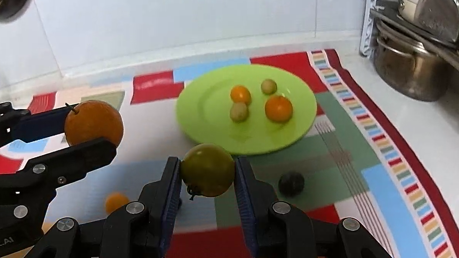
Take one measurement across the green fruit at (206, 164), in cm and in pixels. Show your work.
Physical size ≈ 2.6 cm
Edge pixels: (204, 144), (210, 197)
Size in the image = √((210 − 204)² + (197 − 144)²) = 53 px
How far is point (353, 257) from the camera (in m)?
0.048
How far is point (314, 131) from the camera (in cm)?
31.3
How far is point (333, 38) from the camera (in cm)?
46.0
